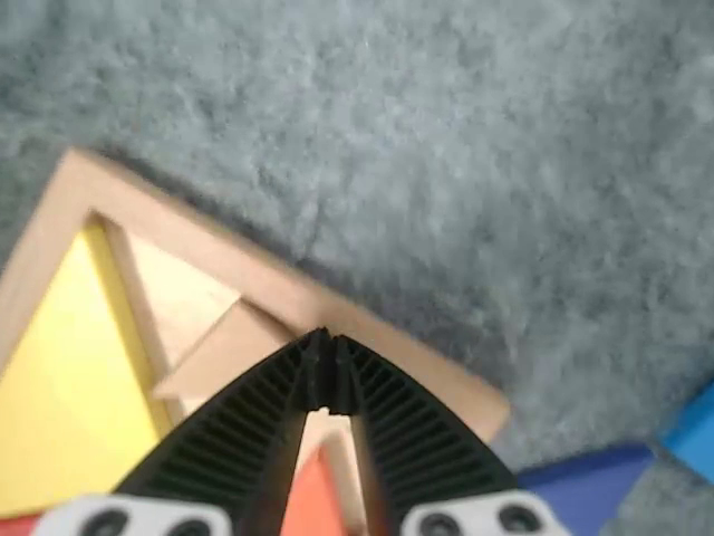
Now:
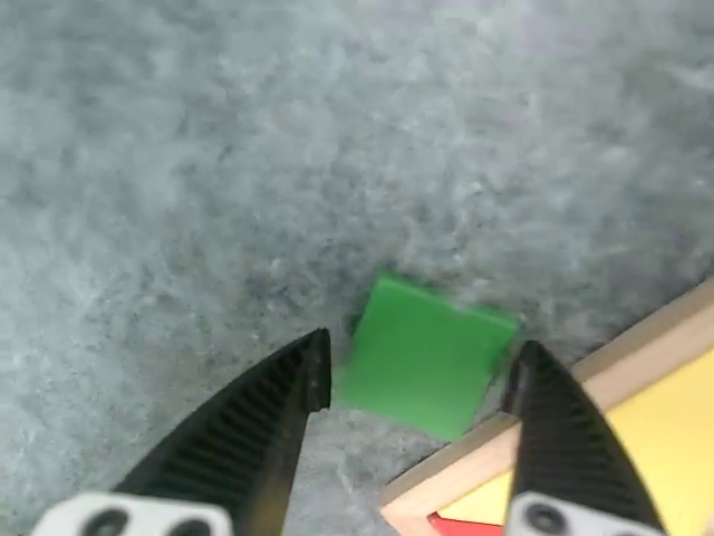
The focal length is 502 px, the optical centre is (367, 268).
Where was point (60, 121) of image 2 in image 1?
out of view
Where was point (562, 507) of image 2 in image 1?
on the gripper
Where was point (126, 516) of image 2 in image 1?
on the gripper
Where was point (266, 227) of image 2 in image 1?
out of view
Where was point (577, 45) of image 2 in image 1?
out of view
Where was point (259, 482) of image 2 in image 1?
on the gripper
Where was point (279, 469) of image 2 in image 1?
on the gripper
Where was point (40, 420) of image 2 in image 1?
out of view
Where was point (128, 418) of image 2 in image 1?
out of view
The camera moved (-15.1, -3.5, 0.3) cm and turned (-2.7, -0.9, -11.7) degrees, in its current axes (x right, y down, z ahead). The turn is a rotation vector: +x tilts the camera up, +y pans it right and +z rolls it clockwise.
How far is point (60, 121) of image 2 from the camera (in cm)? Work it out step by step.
Same point in image 1: out of view, so can't triangulate
Depth: about 12.0 cm
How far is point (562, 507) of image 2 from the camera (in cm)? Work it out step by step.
Same point in image 1: it moves with the camera, so can't triangulate
Depth: about 7.5 cm
